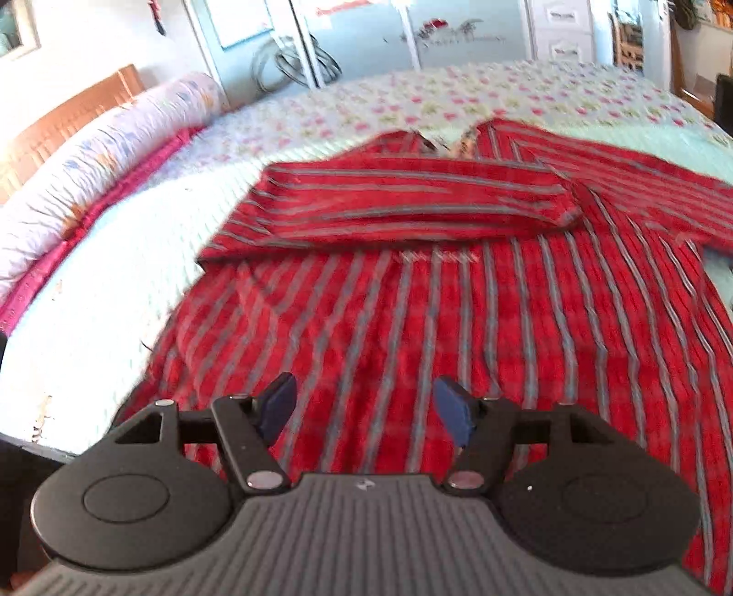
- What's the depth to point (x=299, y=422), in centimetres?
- Roughly 17.8cm from the viewpoint.
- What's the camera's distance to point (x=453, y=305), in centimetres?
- Roughly 21.8cm from the viewpoint.
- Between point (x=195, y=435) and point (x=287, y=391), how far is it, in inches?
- Roughly 1.5in in a straight line.
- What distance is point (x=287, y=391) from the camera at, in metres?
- Approximately 0.115m.
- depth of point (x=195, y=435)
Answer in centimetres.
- Close to 8.3cm.
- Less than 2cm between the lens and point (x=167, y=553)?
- No
